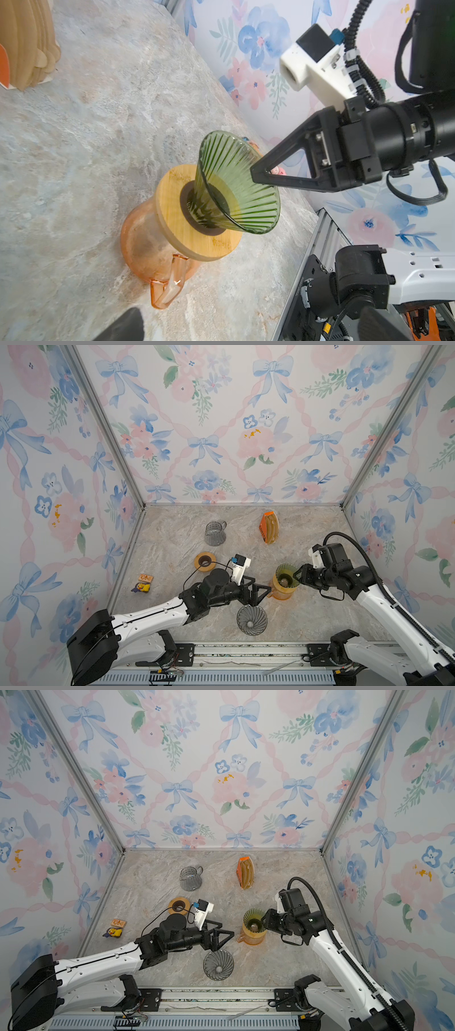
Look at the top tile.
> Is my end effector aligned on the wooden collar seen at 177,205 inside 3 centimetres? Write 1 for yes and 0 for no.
0
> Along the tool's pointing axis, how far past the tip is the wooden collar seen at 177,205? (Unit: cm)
12.1 centimetres
